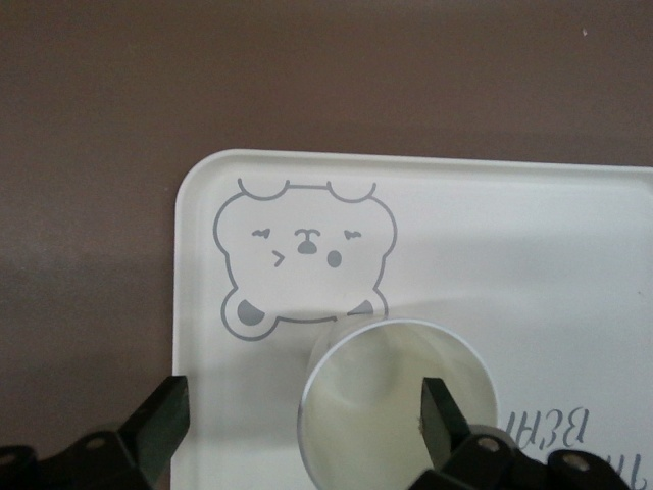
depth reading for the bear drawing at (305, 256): 22.4 cm
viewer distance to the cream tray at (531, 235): 24.0 cm
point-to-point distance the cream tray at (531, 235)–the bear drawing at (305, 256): 13.8 cm
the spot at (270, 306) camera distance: 22.1 cm
